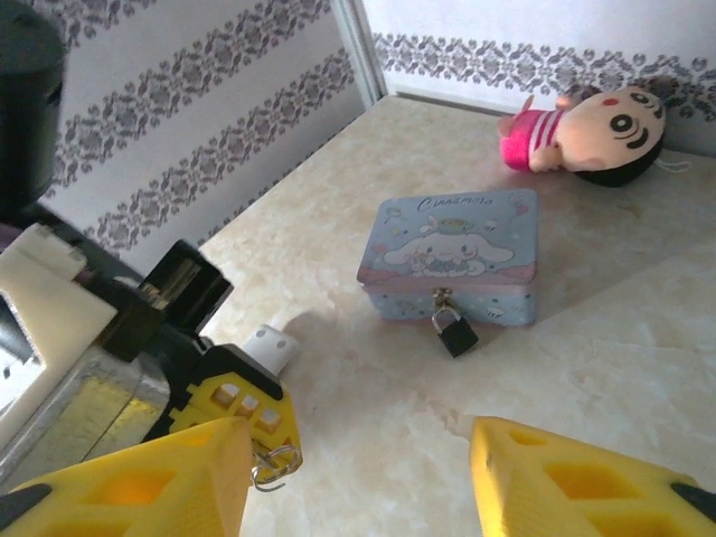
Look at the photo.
Query: Is the small black padlock positioned less than 16 cm from the arm's fingertips? Return a boolean.
Result: false
